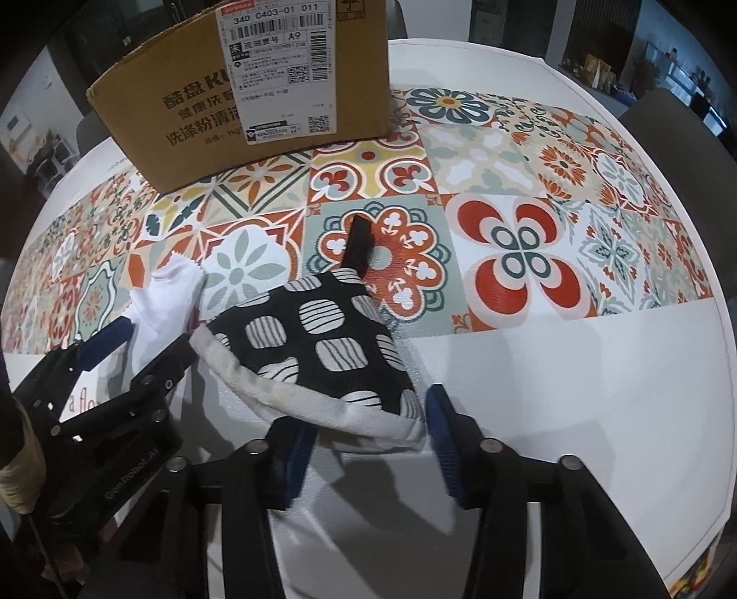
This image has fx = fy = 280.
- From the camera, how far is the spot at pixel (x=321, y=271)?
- 160mm
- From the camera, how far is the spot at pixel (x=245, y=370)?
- 94mm
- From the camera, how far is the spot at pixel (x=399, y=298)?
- 151mm
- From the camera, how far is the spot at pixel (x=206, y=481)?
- 62mm
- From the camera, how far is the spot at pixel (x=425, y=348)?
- 141mm
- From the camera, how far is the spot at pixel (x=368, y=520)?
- 111mm
